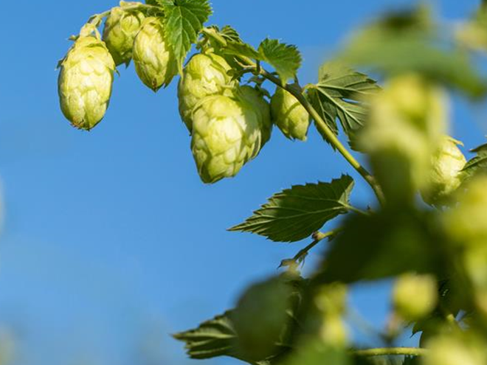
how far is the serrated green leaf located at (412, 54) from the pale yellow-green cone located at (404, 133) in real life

around 2.7 cm

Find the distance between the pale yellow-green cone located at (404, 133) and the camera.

around 42.0 cm

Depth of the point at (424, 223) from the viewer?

around 43.5 cm

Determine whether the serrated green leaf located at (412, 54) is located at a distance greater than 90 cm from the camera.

no

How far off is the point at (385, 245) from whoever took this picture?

around 44.0 cm

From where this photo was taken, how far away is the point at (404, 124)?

around 42.1 cm

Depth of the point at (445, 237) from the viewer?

around 43.5 cm

